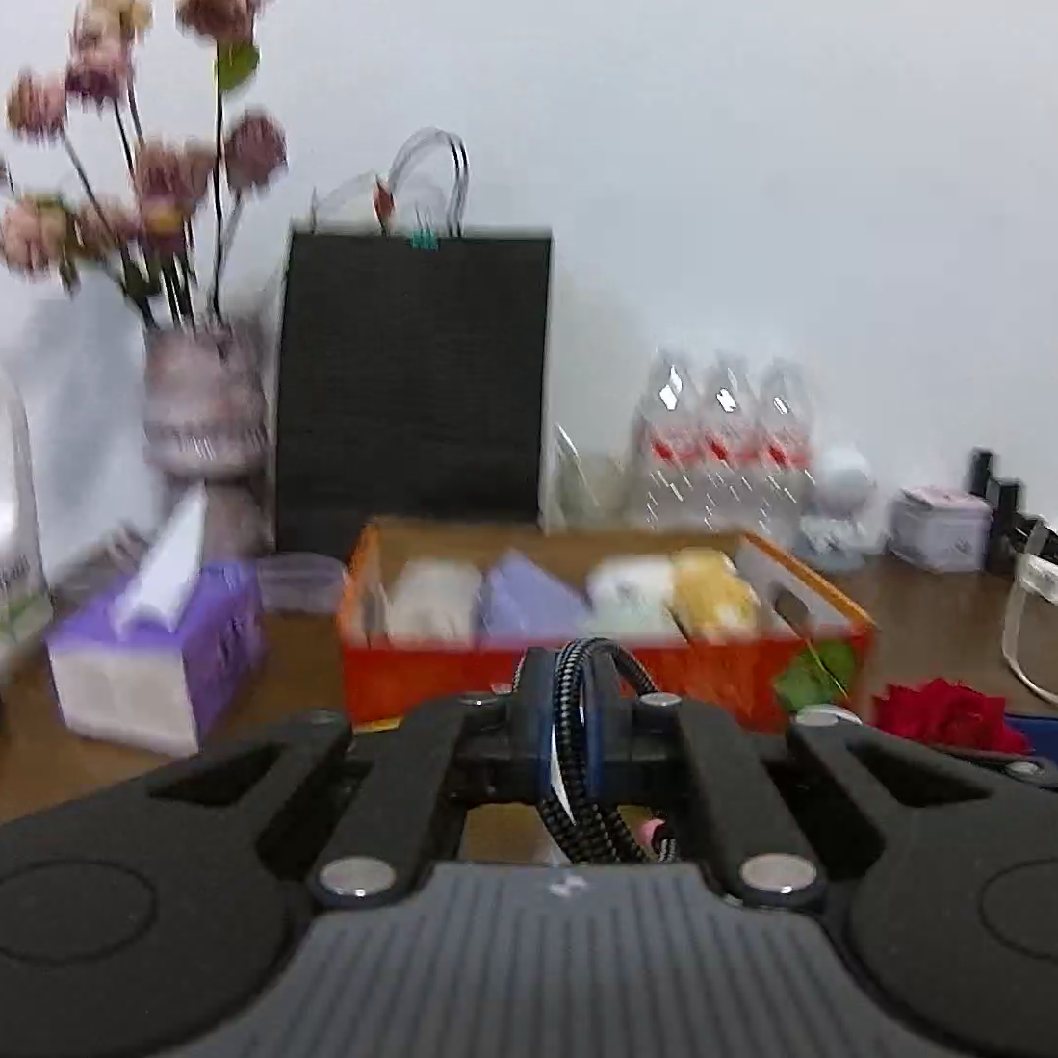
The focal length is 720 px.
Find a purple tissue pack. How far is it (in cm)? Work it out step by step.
Location: (523, 602)
Endpoints: (479, 595), (579, 595)
Span in the image = 579 - 479 = 100 px
Physical span ≈ 7.7 cm
Distance = focal length * physical span / span in the image = 720 * 7.7 / 100 = 55.4 cm
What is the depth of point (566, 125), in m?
0.698
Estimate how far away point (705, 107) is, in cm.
70.6
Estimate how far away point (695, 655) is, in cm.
40.1
